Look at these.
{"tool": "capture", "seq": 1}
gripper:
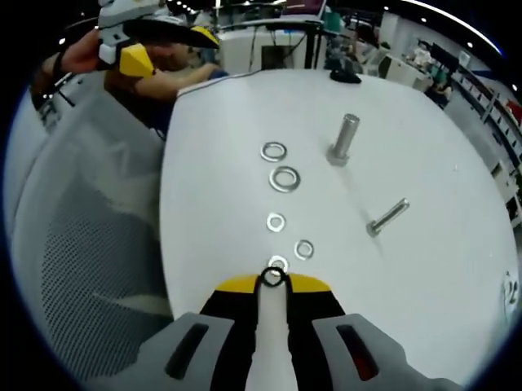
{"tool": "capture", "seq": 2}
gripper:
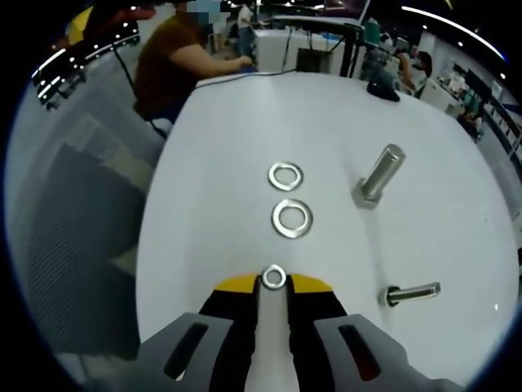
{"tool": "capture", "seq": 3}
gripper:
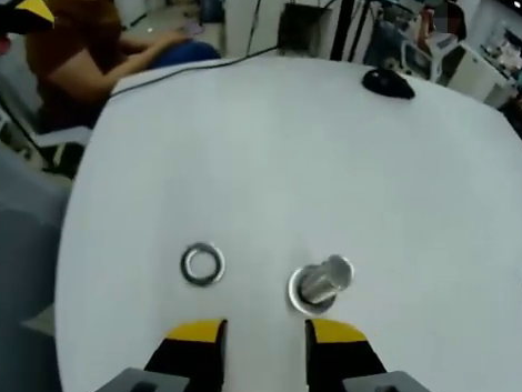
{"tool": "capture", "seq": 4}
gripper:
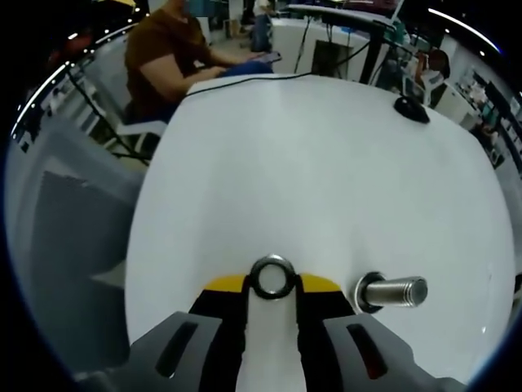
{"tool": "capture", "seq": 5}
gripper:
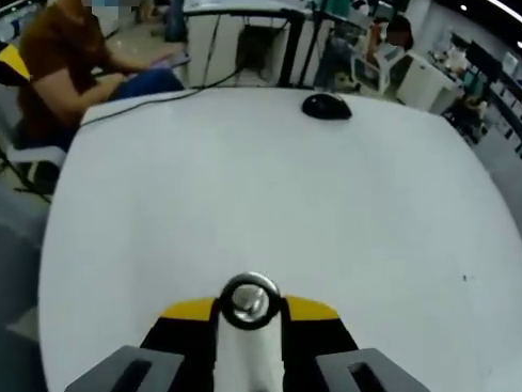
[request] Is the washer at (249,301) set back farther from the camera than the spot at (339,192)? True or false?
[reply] false
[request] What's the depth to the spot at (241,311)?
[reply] 12.4 centimetres
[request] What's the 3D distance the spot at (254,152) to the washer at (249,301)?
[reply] 22.6 centimetres
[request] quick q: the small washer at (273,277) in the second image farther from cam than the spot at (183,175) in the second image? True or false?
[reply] false
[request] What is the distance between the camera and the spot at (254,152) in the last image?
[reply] 31.5 centimetres
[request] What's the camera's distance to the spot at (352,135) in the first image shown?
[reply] 17.2 centimetres
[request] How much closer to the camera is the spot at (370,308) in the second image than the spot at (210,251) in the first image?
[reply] 5.3 centimetres
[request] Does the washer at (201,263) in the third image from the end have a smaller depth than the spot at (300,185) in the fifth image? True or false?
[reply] true
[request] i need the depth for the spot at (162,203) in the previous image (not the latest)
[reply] 16.2 centimetres
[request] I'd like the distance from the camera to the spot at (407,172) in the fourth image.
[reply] 17.5 centimetres
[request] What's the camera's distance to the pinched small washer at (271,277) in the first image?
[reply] 12.6 centimetres
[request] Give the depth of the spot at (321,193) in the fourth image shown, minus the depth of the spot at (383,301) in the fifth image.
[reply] -5.0 centimetres
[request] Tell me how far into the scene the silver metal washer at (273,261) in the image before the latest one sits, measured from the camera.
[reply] 12.8 centimetres
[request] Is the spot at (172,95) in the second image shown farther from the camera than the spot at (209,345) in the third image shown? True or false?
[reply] true
